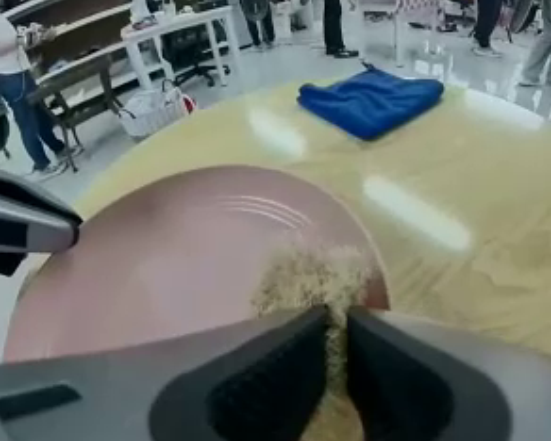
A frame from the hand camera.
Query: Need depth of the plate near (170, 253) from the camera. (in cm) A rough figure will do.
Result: Roughly 22 cm from the viewpoint.
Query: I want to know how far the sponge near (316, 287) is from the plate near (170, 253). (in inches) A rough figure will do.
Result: About 6 in apart.
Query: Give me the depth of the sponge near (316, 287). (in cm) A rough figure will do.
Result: Maybe 12 cm.
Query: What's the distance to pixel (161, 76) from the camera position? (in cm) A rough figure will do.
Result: About 307 cm.
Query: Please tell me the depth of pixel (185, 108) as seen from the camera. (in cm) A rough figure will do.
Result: Approximately 154 cm.
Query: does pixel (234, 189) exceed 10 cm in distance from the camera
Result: yes
